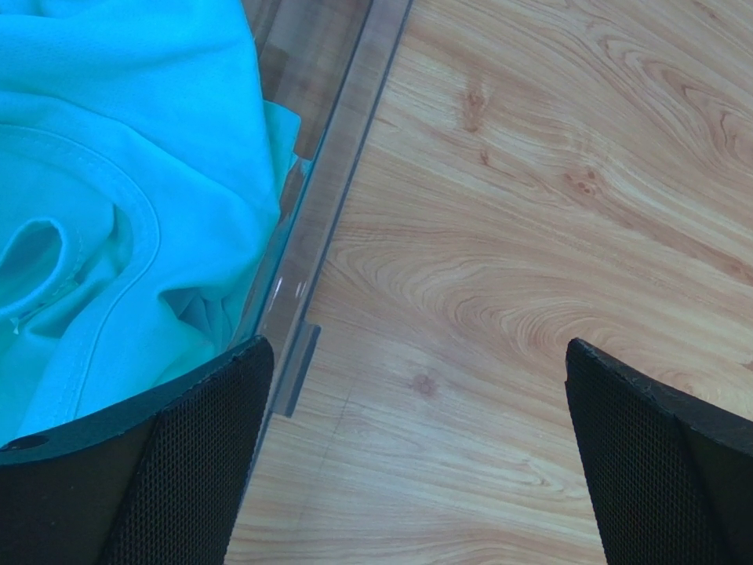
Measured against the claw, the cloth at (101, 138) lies left.
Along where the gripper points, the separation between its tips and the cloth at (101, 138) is 8.8 centimetres.
